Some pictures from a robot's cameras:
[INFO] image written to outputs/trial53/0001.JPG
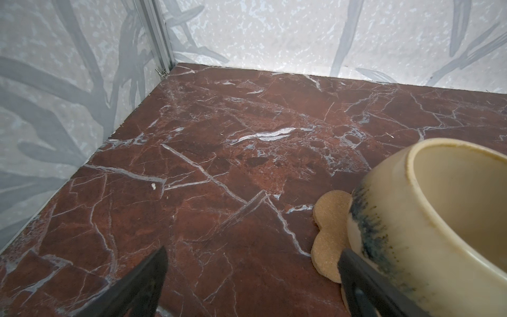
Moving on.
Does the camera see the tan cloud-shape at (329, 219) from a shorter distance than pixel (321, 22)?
yes
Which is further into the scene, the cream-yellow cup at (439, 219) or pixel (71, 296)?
It would be pixel (71, 296).
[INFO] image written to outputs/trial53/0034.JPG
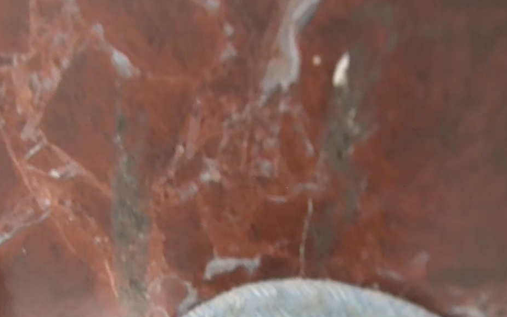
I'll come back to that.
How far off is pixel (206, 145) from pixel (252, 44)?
approx 2.3 cm
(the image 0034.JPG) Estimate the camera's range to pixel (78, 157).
It's 9.4 cm away.
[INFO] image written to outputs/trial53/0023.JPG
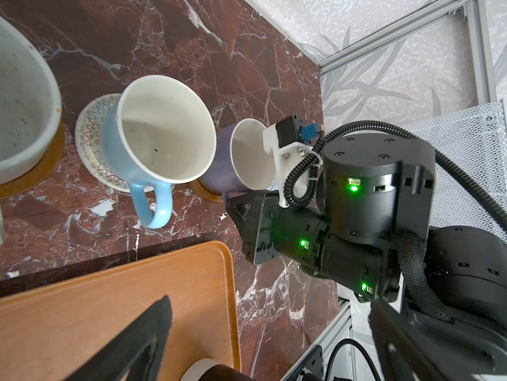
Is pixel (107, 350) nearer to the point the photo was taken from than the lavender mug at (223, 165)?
yes
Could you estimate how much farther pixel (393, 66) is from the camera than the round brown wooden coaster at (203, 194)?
About 25.9 cm.
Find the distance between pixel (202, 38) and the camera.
Roughly 34.9 cm from the viewpoint.
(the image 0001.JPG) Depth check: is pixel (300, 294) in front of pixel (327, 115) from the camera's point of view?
yes
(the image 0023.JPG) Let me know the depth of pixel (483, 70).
Somewhere near 43.4 cm.
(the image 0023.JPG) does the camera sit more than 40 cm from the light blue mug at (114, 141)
no
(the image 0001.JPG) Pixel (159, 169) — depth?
The depth is 21.5 cm.
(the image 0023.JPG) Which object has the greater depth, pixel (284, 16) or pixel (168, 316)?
That would be pixel (284, 16).
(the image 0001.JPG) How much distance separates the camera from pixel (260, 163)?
Estimated at 22.3 cm.
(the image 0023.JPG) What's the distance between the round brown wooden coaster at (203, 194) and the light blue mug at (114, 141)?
My estimate is 15.4 cm.
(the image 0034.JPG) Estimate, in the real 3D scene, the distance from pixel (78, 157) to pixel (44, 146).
~1.1 cm
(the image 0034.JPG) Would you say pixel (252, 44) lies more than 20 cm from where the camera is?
no
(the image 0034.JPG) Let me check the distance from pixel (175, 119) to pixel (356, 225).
About 4.8 cm.
